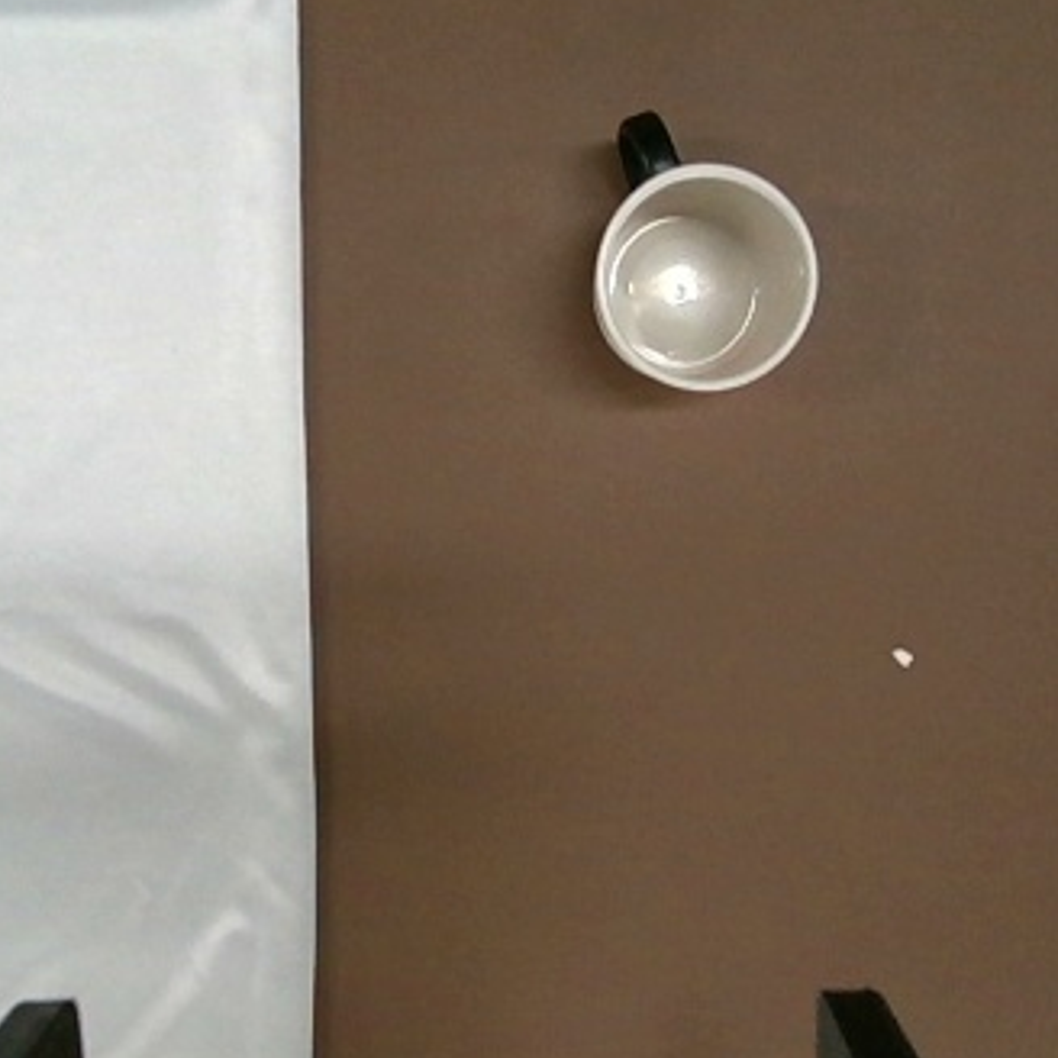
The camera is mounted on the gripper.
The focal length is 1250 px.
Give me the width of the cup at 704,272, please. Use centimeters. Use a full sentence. Side to side, the width of the cup at 704,272 is about 10.0 centimeters.
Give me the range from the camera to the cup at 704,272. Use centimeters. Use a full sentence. The distance from the camera to the cup at 704,272 comes out to 60.5 centimeters.
